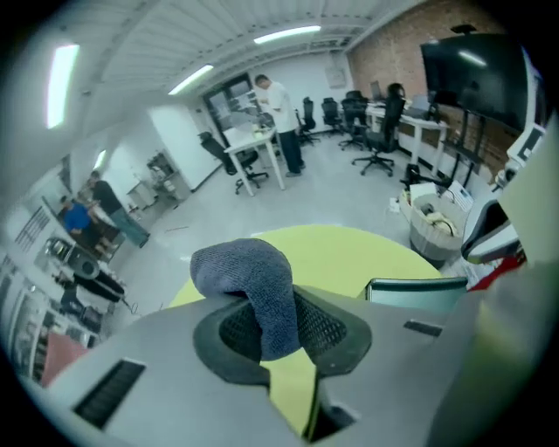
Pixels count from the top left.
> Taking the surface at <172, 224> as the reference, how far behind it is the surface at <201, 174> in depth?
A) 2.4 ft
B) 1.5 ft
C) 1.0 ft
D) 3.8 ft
D
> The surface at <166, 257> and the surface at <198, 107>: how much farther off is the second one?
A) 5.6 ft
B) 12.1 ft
A
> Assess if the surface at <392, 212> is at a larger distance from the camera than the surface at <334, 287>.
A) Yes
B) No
A
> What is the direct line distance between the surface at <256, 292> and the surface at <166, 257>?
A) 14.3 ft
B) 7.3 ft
B
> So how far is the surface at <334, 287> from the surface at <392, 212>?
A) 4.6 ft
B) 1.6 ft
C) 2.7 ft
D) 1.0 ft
A
